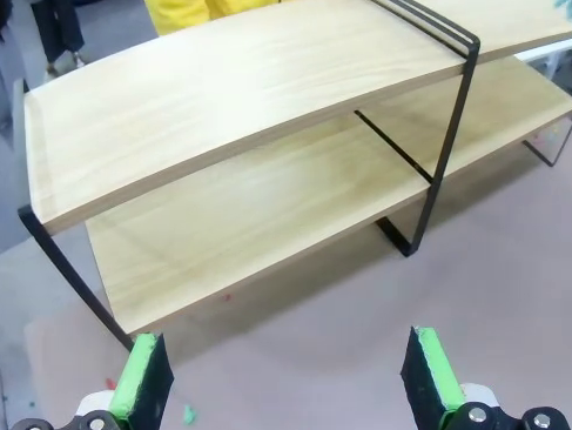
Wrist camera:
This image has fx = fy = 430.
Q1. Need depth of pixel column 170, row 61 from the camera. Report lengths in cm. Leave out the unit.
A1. 37.5

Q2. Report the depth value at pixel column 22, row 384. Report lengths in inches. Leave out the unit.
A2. 50.8

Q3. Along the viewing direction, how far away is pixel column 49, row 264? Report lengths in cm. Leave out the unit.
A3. 164.1

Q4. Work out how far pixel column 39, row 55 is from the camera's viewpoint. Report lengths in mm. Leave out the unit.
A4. 2775

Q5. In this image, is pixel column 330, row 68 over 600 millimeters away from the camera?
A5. No

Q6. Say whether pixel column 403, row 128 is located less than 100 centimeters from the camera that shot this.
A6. Yes

